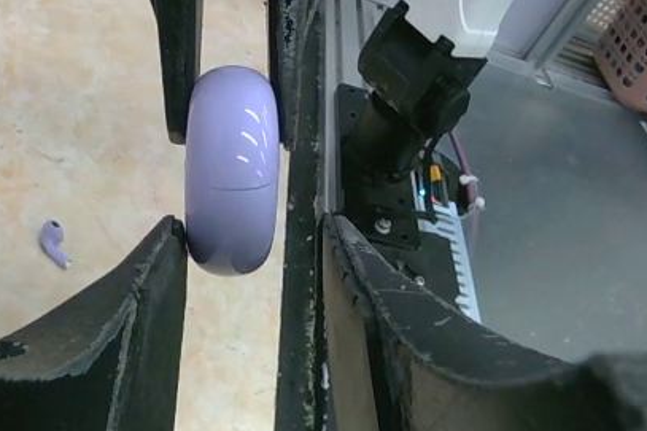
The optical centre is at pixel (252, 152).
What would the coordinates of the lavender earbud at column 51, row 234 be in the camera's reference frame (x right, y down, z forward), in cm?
(-13.1, 5.4, 40.4)
